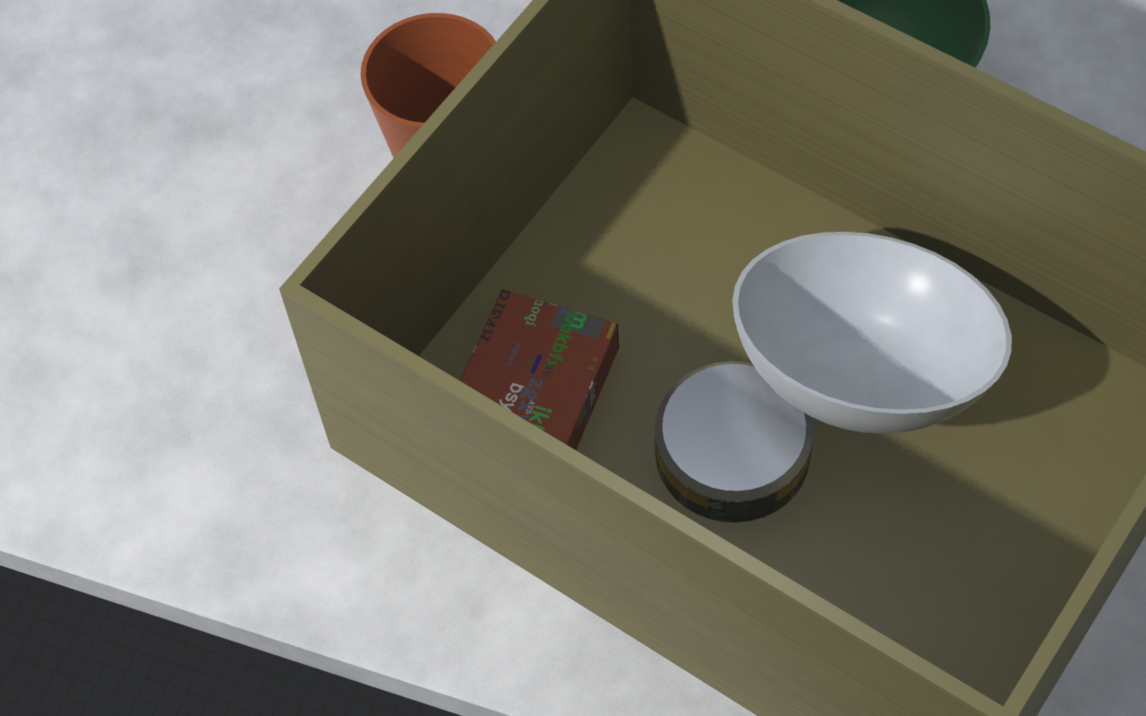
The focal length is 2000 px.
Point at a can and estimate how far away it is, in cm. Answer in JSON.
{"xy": [731, 444], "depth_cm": 107.0}
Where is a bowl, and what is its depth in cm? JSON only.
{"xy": [869, 330], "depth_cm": 112.6}
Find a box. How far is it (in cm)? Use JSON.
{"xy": [543, 363], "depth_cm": 110.7}
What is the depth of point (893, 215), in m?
1.158
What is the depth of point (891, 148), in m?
1.108
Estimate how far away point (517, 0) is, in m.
1.276
